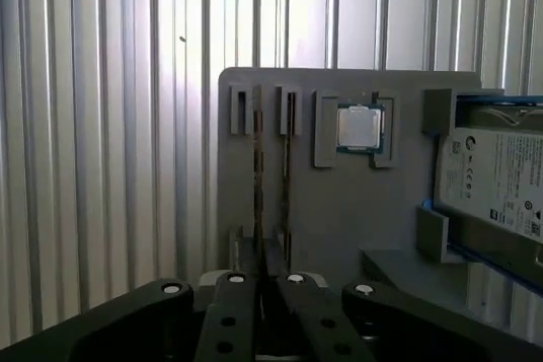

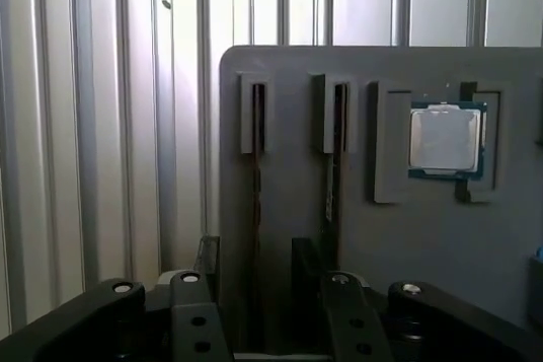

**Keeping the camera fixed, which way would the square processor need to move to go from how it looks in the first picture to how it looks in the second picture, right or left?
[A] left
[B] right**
B

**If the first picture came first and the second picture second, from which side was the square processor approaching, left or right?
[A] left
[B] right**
A

